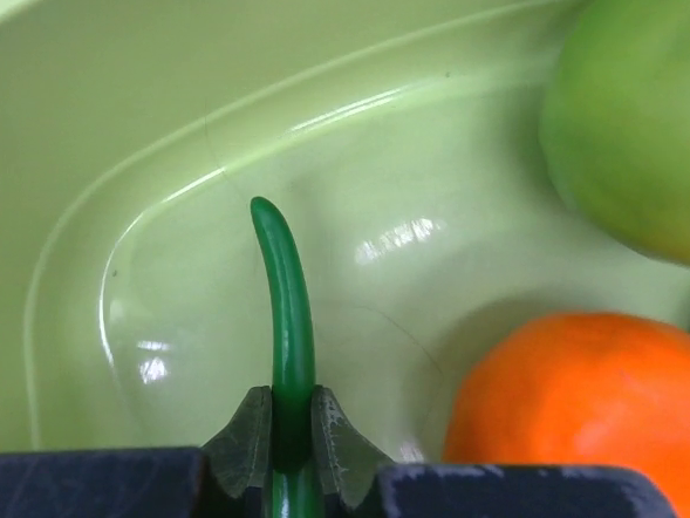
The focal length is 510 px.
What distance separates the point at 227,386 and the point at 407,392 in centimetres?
5.7

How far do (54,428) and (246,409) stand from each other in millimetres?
69

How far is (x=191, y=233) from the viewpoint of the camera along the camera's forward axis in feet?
0.513

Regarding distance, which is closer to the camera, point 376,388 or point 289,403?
point 289,403

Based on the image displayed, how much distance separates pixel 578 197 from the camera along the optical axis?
132mm

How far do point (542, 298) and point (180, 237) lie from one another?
116 millimetres

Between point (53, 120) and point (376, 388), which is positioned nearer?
point (53, 120)

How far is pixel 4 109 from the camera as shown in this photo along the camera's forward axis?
95mm

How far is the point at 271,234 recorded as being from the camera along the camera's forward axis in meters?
0.143

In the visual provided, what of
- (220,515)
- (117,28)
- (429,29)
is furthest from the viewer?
(429,29)

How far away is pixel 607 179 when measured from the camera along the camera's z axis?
0.397ft

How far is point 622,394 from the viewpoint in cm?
11.1

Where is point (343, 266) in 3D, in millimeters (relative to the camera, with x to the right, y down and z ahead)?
(-1, 2, 160)

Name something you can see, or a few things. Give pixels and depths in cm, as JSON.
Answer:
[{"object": "green fruit", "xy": [675, 115], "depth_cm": 10.5}, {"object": "orange fruit", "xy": [616, 420], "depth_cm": 11.0}]

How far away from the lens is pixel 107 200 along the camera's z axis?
0.482 feet

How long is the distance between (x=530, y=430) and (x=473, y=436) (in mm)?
14

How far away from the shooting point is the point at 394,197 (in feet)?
0.524

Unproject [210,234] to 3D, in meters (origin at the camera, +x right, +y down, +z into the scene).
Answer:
(-0.042, -0.007, 0.157)
